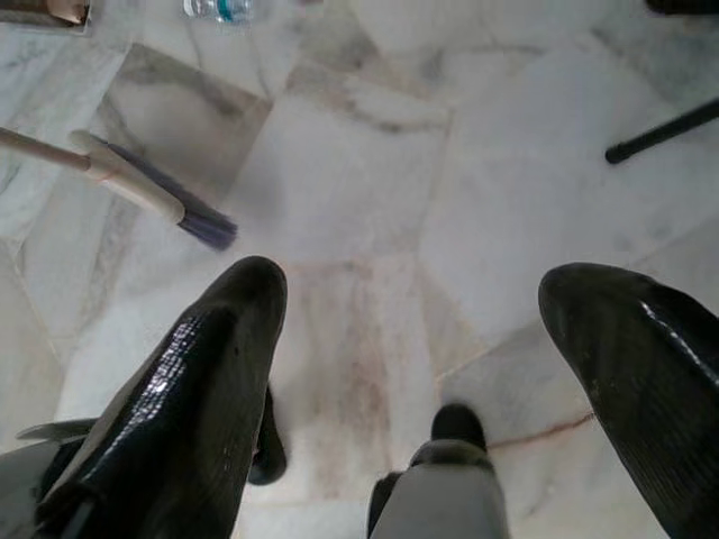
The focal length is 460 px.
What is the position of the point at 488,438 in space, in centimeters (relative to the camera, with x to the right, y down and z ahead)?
(16.8, 22.4, 60.0)

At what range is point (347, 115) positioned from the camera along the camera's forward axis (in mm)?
700

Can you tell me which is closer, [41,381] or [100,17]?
[41,381]

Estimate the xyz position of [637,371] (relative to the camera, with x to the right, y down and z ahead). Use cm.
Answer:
(4.3, 1.6, 7.1)

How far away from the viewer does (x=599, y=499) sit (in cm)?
56.9

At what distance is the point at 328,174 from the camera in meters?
0.691

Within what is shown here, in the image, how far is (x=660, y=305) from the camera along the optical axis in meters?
0.069

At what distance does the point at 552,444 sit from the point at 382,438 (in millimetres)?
221

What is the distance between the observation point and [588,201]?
617mm

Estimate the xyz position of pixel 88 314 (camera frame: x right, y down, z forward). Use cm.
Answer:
(-44.5, 7.4, 73.4)

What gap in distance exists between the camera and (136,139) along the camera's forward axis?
30.49 inches

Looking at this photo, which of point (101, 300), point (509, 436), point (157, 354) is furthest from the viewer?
point (101, 300)

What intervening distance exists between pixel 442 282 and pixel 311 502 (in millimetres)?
353

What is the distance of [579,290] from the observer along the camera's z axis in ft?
0.284

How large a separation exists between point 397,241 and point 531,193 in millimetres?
200

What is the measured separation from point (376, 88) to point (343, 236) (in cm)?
24.0

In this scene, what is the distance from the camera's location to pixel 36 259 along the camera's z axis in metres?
0.770

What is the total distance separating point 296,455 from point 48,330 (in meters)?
0.468

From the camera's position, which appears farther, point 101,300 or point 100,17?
point 100,17

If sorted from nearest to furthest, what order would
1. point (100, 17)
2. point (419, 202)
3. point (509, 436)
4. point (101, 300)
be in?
point (509, 436) < point (419, 202) < point (101, 300) < point (100, 17)

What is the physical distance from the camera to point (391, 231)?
660mm

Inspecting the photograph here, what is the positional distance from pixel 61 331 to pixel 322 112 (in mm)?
557

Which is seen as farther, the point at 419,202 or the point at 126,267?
the point at 126,267
